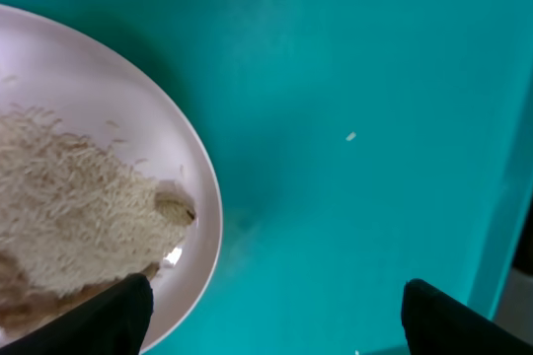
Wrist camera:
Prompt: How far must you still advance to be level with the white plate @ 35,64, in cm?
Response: 6.9 centimetres

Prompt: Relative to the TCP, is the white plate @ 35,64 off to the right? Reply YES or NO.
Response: NO

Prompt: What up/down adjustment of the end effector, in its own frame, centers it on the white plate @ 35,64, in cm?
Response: up: 5.7 centimetres

